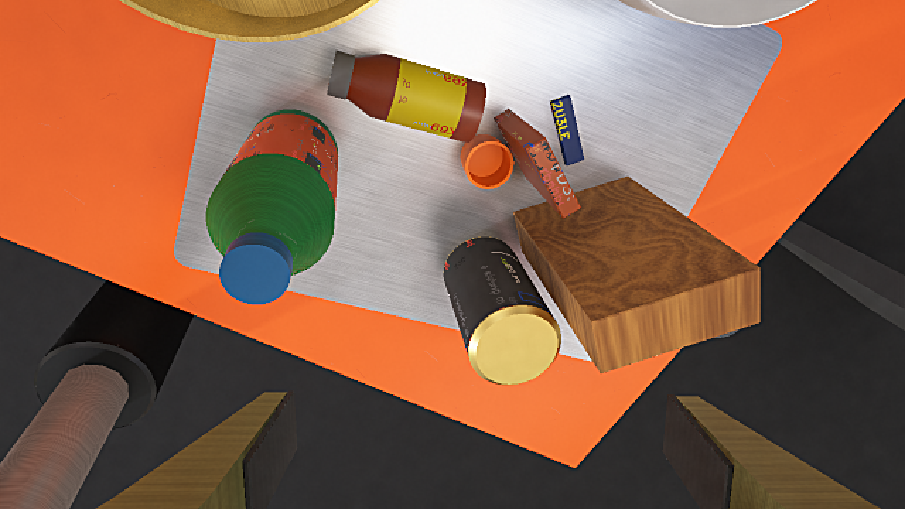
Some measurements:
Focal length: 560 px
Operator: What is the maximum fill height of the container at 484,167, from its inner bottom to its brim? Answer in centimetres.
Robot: 2
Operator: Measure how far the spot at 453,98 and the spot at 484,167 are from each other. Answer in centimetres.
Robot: 8
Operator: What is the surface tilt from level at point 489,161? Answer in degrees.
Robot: 0
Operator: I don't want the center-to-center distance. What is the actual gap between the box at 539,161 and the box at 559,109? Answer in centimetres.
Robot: 2
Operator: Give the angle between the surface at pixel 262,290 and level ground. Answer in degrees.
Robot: 0
